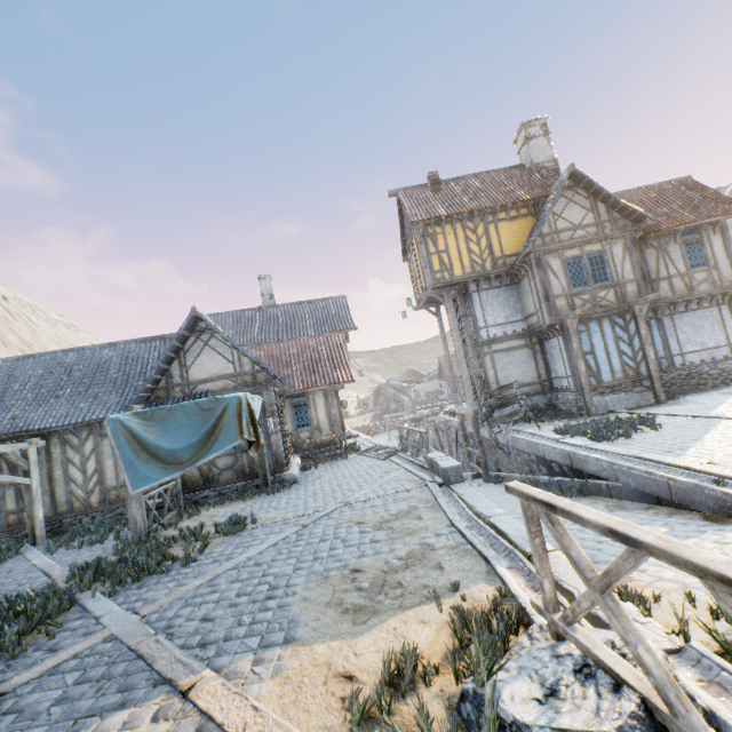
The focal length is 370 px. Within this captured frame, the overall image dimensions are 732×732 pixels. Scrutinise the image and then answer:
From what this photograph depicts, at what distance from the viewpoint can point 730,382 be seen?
15.6m

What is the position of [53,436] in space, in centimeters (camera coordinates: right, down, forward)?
(-1030, 232, 1205)

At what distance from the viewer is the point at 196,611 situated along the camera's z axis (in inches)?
194

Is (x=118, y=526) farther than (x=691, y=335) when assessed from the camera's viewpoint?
No

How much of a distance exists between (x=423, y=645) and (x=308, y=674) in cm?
109

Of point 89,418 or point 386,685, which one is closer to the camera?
point 386,685

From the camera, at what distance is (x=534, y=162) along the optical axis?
738 inches

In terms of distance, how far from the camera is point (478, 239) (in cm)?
1714

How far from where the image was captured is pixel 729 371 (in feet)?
51.4

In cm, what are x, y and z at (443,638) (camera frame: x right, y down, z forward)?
(73, 259, 347)

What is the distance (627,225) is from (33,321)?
4147 inches

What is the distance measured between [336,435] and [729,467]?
12.1m

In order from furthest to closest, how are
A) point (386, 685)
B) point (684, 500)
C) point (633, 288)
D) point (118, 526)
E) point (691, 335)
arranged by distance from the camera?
1. point (691, 335)
2. point (633, 288)
3. point (118, 526)
4. point (684, 500)
5. point (386, 685)

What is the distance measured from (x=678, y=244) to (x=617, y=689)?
64.2ft

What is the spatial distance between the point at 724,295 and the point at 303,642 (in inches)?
830

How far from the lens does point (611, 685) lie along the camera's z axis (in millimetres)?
2295

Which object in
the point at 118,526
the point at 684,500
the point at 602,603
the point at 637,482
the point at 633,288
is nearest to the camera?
the point at 602,603

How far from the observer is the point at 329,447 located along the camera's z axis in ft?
57.5

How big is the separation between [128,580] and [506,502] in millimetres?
9020

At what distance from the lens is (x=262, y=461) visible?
12000 mm

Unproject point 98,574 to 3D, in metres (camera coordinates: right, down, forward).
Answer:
(-4.95, 3.87, 6.79)

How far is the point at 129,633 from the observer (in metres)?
4.61

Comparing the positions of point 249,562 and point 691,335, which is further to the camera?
point 691,335
